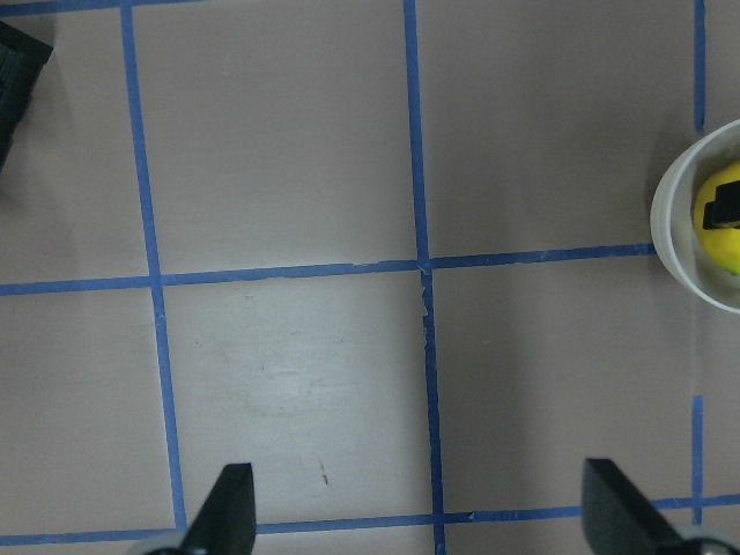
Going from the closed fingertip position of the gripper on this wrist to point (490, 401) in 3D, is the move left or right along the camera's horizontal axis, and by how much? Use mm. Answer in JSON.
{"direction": "right", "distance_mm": 95}

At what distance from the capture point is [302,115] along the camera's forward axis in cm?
46.1

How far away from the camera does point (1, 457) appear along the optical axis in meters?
0.50

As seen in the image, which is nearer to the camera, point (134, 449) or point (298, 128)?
point (298, 128)

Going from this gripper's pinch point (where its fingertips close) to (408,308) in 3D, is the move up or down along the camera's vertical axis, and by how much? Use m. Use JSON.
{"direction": "up", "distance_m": 0.032}

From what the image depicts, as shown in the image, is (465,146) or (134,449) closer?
(465,146)

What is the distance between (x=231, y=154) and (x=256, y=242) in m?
0.08

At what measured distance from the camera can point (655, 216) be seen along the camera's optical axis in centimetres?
42.9

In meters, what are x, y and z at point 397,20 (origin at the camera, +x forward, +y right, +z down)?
(0.452, 0.020, -0.219)

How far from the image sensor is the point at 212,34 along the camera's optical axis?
454 mm

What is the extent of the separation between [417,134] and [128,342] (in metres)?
0.32

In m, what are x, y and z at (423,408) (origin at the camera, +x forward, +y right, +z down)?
(0.488, 0.046, 0.118)

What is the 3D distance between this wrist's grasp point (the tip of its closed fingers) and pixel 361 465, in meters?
0.35

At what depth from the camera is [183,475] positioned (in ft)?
1.63

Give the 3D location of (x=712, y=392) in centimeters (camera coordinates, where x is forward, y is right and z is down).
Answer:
(48.5, 30.8, 10.2)

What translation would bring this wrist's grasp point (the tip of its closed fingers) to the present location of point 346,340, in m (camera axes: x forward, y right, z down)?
(0.322, -0.037, -0.003)

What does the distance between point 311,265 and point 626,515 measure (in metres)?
0.38

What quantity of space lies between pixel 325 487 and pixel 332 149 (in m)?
0.31

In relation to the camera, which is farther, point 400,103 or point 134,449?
point 134,449

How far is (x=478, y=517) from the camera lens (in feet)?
1.64

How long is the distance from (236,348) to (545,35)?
0.38 m

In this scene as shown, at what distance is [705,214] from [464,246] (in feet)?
0.62

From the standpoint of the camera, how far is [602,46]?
452mm

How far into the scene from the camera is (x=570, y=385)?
0.48m

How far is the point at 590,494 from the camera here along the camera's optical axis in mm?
140
